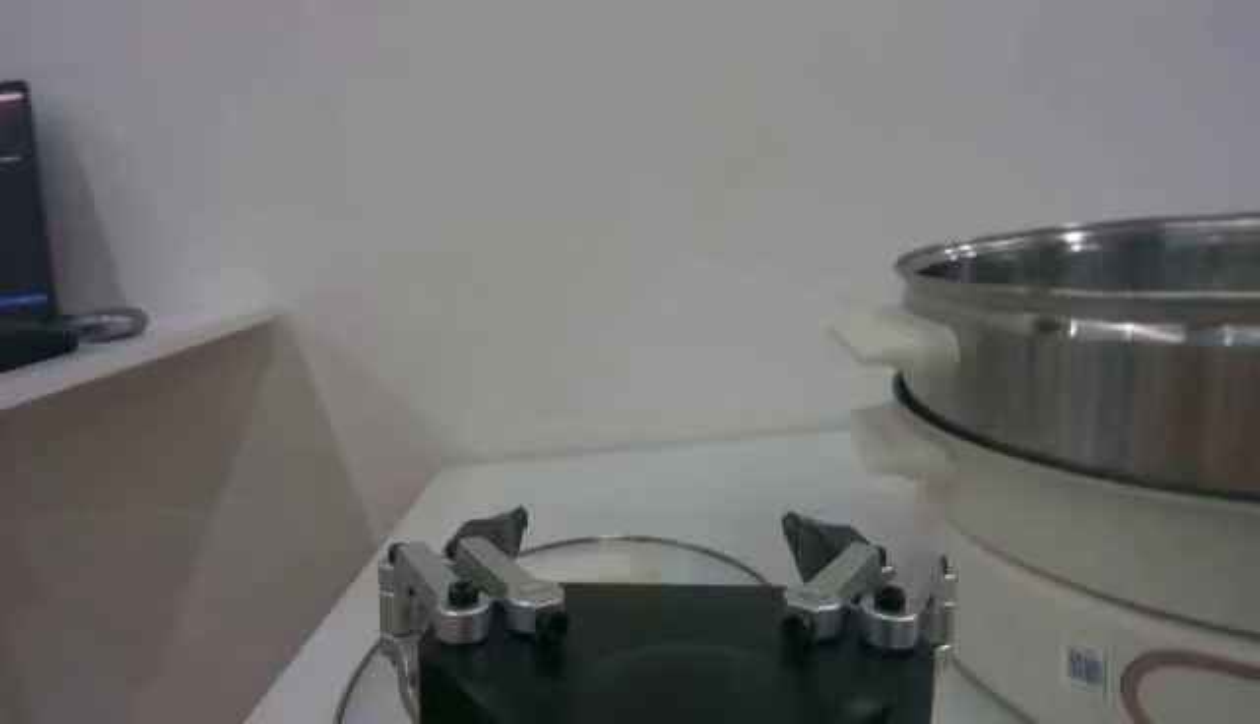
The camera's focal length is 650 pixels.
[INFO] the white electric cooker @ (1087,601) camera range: 0.266 meters.
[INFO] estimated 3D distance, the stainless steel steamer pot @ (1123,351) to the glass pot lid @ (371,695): 0.437 meters.
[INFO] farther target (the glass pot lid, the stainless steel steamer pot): The glass pot lid.
